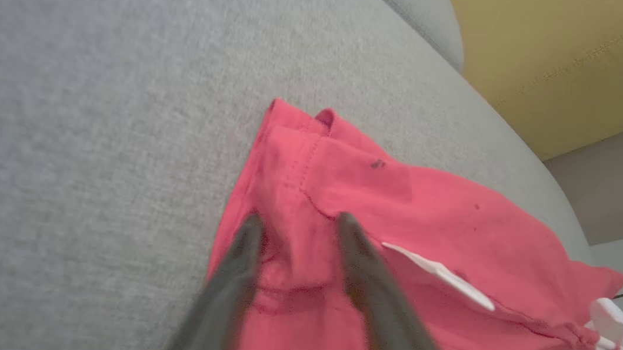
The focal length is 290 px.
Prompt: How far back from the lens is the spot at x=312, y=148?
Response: Depth: 11.0 centimeters.

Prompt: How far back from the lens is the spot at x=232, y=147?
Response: Depth: 11.0 centimeters.

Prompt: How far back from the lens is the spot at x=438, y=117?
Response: Depth: 23.6 centimeters.

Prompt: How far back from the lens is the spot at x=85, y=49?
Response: Depth: 9.1 centimeters.

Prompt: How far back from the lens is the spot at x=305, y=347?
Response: Depth: 9.4 centimeters.

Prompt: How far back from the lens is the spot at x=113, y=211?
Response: Depth: 7.9 centimeters.

